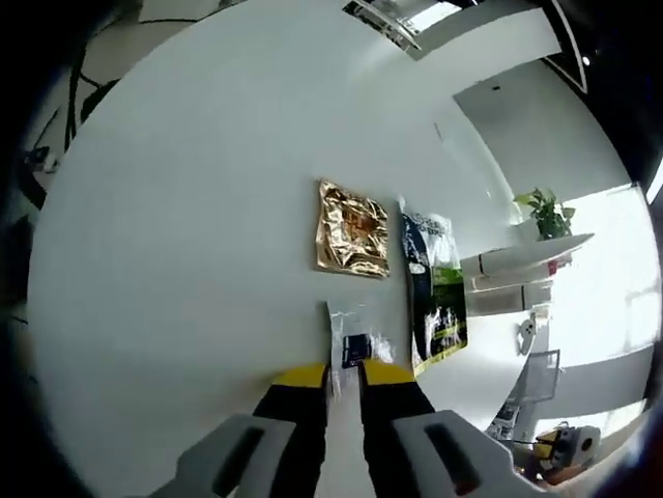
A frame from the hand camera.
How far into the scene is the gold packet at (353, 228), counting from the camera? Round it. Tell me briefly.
The camera is 15 centimetres from the gold packet at (353, 228).
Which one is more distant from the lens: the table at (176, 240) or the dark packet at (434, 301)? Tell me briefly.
The dark packet.
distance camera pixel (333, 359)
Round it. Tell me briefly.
I'd estimate 13 centimetres.
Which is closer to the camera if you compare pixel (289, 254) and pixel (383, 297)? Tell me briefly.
Closer: pixel (289, 254)
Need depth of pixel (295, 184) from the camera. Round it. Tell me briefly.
Approximately 14 centimetres.
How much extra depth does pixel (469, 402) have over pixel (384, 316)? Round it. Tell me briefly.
That's about 8 centimetres.
